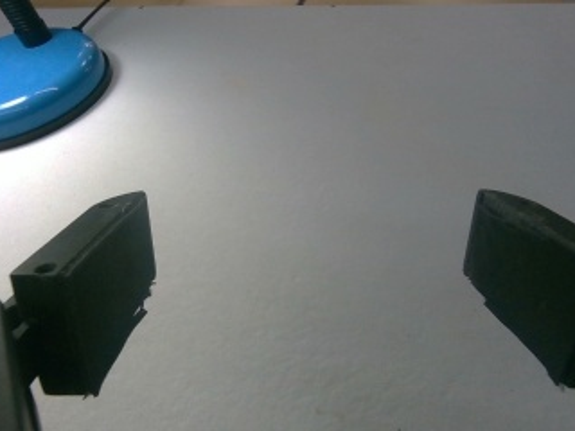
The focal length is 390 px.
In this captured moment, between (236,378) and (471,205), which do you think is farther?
(471,205)

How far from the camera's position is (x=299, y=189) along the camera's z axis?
211mm

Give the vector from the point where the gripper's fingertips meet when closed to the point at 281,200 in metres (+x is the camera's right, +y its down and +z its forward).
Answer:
(-0.010, -0.015, 0.095)

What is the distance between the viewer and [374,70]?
28.0cm

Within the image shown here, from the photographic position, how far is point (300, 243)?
0.188 metres

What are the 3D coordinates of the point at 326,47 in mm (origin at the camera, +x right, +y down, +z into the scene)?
(31, -133, 309)

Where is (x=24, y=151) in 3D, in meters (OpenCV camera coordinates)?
(-0.178, -0.043, 0.260)

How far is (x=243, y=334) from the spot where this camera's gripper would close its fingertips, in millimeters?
69

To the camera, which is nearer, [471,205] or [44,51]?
[471,205]

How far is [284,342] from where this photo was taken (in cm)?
15.7

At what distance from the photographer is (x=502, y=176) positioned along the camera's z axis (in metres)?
0.203

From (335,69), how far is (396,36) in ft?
0.214

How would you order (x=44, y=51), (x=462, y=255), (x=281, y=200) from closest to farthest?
(x=462, y=255)
(x=281, y=200)
(x=44, y=51)

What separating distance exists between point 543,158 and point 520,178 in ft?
0.071

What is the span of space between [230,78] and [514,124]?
0.637 ft

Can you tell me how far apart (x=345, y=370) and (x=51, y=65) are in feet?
0.960

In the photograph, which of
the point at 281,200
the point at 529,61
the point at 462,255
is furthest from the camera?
the point at 529,61

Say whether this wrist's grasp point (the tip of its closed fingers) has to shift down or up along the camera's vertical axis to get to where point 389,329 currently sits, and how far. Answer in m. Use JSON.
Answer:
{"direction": "down", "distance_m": 0.039}

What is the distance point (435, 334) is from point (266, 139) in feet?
0.484

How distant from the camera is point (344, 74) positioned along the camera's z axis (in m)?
0.282

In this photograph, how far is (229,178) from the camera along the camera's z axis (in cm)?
22.2

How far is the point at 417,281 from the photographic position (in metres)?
0.169

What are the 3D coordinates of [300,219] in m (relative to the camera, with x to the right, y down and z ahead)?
(0.007, 0.002, 0.197)

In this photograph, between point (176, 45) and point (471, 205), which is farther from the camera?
point (176, 45)

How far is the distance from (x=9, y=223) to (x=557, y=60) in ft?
1.186

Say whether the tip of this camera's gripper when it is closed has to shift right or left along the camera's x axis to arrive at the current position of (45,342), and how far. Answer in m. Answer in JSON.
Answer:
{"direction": "left", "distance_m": 0.048}

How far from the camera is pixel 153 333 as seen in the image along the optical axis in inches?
6.48
